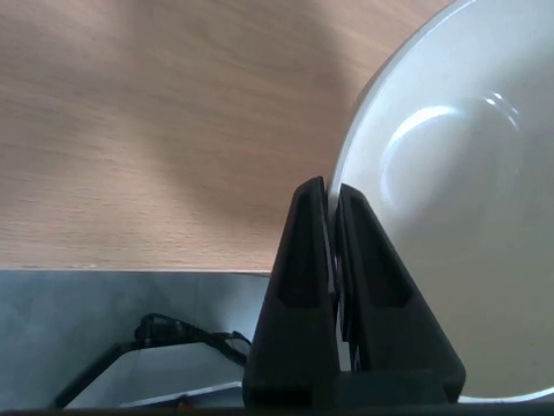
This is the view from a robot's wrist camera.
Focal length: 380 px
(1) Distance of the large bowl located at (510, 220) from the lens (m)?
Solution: 0.173
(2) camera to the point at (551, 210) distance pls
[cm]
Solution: 16.7
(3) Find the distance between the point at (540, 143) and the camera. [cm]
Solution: 16.8
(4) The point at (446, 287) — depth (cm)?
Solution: 16.5
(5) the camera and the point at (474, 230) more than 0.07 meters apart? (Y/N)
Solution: Y.
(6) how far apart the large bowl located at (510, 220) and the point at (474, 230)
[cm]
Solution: 1.8
